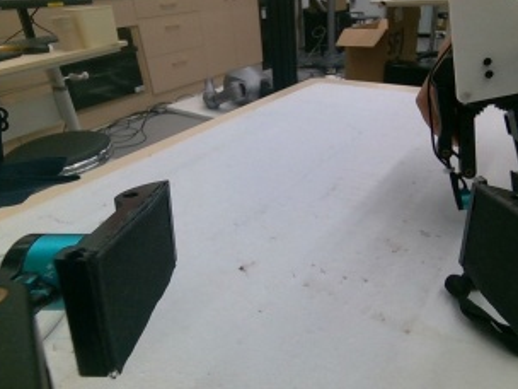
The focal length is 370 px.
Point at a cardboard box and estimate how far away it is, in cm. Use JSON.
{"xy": [380, 41], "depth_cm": 220.2}
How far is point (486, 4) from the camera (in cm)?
19.7
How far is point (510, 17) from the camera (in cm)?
19.6
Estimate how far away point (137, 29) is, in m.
2.65
